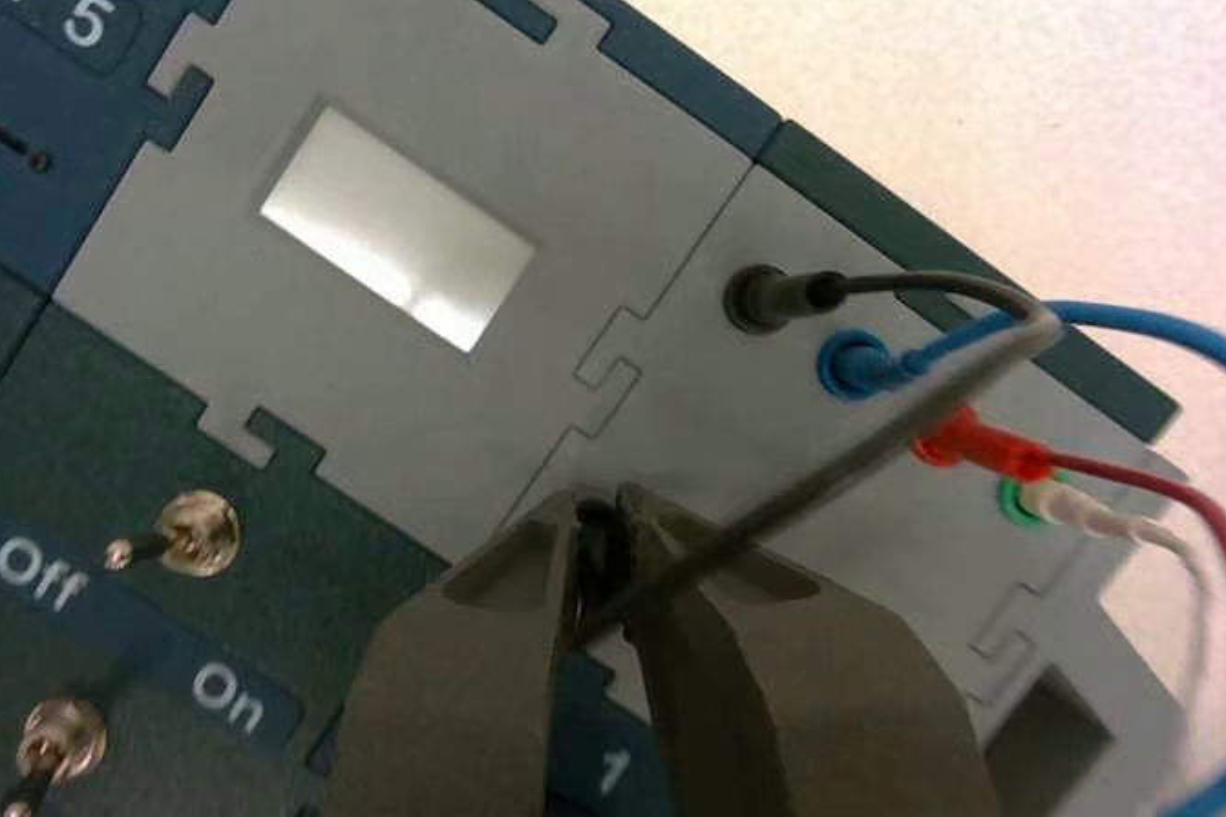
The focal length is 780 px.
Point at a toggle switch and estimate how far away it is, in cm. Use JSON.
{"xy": [194, 538], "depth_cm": 15.9}
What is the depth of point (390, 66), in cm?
15.1
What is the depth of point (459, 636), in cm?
8.0
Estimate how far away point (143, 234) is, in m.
0.154
